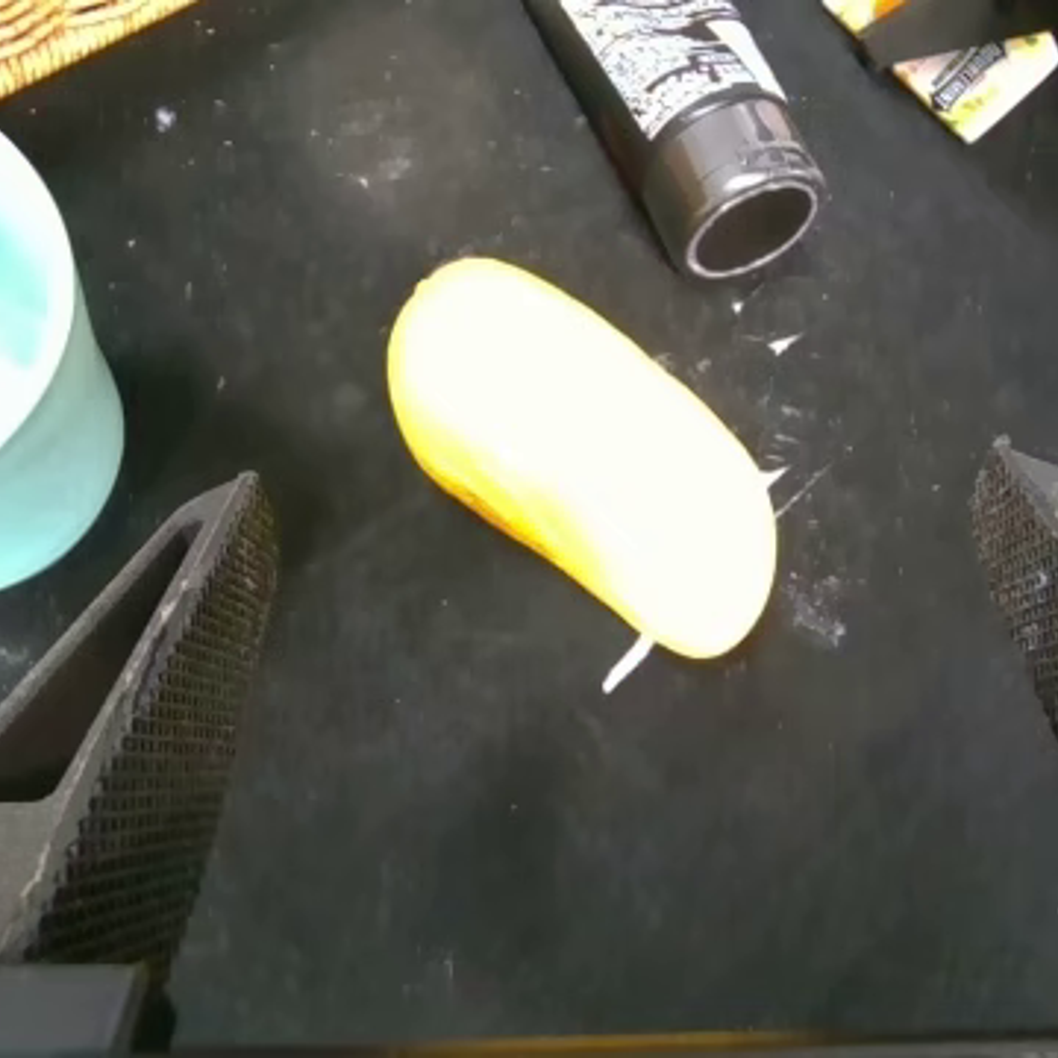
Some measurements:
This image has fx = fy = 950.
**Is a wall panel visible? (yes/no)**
no

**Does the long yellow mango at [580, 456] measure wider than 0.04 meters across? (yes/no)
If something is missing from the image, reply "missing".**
yes

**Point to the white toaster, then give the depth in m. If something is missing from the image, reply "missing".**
missing

